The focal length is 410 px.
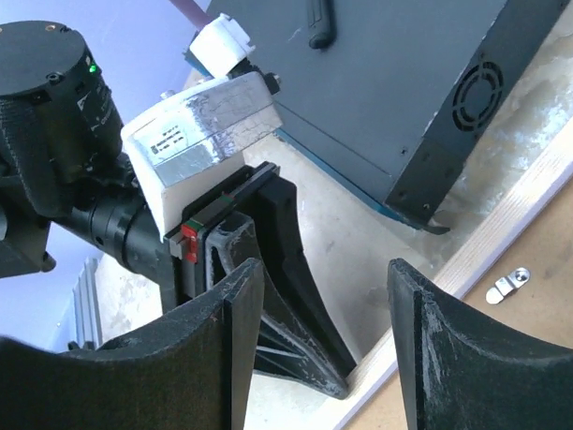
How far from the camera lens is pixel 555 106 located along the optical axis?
7.67 inches

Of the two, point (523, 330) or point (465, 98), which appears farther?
point (465, 98)

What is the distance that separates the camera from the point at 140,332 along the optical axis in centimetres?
8.5

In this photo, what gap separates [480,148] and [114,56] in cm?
60.2

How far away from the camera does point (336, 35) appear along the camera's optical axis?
291 millimetres

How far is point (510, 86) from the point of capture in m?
0.215

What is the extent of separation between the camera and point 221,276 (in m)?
0.185

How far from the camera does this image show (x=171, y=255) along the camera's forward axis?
183mm

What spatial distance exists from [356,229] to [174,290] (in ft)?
0.444

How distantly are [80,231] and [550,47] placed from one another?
0.900 ft

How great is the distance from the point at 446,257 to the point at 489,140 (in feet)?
0.232

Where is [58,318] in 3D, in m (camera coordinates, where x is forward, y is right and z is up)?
(0.829, -0.439, -0.200)

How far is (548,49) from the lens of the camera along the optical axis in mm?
206

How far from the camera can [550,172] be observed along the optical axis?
17.0cm

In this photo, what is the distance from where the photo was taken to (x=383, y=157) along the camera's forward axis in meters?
0.222

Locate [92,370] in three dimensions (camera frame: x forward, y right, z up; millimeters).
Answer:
(47, -21, -17)

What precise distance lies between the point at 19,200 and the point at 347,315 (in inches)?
7.81

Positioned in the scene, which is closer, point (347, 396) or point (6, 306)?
point (347, 396)

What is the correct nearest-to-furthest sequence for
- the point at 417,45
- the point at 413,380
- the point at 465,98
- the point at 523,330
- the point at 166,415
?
the point at 166,415
the point at 413,380
the point at 523,330
the point at 465,98
the point at 417,45

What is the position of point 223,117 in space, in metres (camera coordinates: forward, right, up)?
(0.142, -0.021, 0.033)

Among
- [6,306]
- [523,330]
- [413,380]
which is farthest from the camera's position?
[6,306]

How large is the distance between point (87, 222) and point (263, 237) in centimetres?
9.5

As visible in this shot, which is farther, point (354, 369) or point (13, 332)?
point (13, 332)
